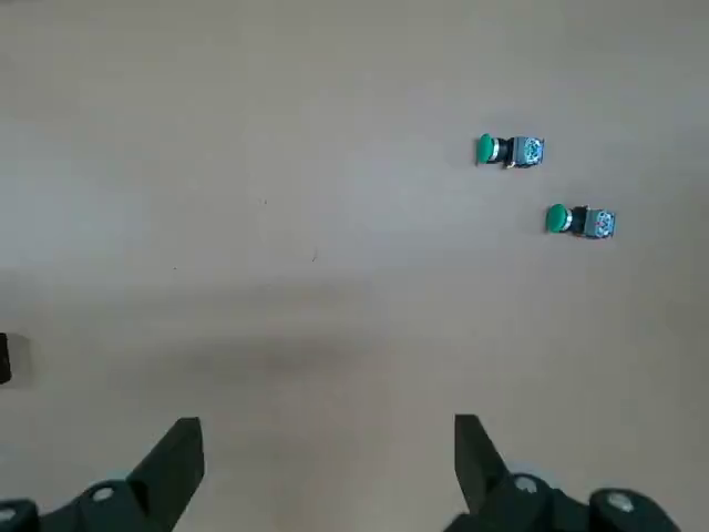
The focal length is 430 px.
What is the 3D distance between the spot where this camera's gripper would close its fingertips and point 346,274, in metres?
0.433

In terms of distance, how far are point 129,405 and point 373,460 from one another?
35.7cm

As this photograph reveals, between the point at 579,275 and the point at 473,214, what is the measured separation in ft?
0.556

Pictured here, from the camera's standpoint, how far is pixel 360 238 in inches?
22.92

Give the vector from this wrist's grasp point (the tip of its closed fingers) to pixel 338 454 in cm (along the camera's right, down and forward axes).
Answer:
(-1.6, 21.2, 45.3)

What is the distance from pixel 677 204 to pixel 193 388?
71.2cm

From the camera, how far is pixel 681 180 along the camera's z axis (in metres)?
0.572

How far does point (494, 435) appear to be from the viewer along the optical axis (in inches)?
23.81

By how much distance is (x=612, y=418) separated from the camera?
0.601 m

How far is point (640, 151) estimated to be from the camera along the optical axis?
0.570 metres

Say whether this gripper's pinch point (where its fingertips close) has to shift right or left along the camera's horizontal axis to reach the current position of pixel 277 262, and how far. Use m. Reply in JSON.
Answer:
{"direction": "left", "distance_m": 0.098}

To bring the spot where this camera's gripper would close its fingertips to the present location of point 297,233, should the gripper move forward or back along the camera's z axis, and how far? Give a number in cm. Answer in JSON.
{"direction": "forward", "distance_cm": 42.7}

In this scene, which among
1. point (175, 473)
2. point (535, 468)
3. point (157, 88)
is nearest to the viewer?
point (175, 473)

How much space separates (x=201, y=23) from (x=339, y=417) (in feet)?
1.849

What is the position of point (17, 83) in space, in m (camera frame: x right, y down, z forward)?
(-0.451, -0.245, 0.568)

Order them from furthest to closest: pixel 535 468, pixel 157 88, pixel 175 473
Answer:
pixel 535 468
pixel 157 88
pixel 175 473

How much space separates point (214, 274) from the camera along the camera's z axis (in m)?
0.588

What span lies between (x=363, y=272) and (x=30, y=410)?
514mm

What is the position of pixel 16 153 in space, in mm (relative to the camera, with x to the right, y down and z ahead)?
(-460, -155, 576)

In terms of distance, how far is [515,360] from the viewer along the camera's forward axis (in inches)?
23.43

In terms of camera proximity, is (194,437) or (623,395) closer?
(194,437)

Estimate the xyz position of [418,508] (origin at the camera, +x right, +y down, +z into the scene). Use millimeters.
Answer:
(90, 347, 615)

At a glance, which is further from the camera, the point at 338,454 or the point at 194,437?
the point at 338,454

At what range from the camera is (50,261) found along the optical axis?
0.588m

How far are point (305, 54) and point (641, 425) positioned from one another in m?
0.690

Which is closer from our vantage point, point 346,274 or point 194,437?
point 194,437

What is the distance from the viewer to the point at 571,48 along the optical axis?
0.559m
